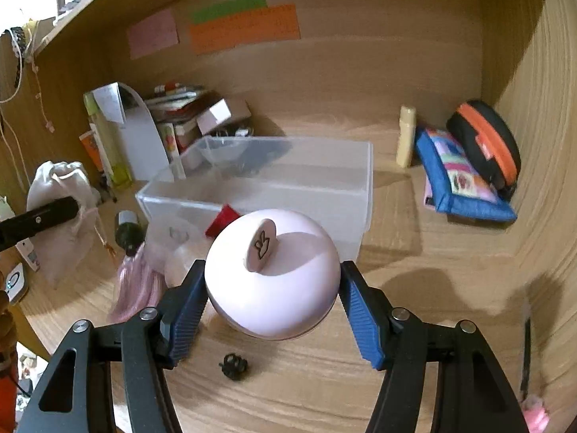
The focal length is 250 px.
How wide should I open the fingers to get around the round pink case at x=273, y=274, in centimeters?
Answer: 5.7 cm
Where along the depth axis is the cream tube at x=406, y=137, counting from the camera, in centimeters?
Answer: 33.1 cm
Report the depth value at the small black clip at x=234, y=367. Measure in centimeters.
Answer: 16.1 cm
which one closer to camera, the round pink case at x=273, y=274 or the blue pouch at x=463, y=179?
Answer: the round pink case
